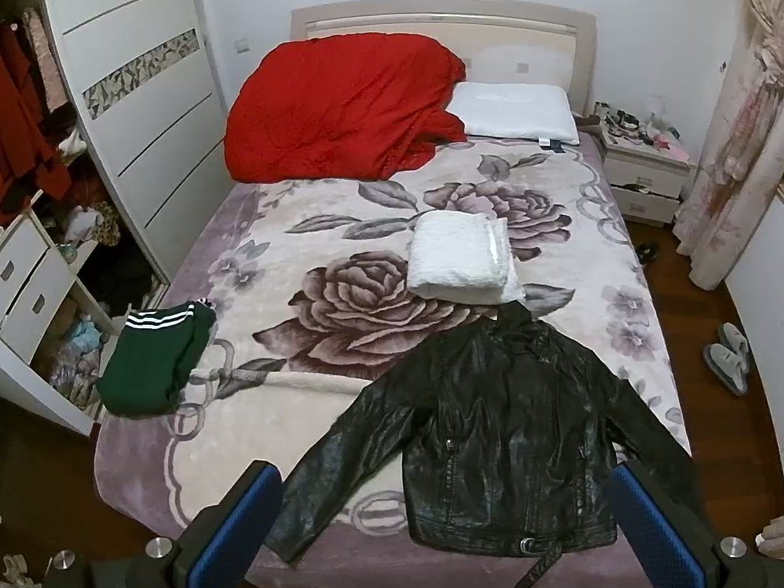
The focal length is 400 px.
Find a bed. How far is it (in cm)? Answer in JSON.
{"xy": [325, 559], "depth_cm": 59.8}
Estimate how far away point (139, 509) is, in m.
0.612
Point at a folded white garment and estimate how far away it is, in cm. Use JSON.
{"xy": [463, 260], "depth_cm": 87.3}
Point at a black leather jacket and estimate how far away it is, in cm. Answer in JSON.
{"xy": [505, 438], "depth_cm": 70.0}
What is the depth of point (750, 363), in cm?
129.4
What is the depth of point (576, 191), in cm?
120.7
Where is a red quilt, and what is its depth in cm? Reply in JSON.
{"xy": [337, 109], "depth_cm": 116.9}
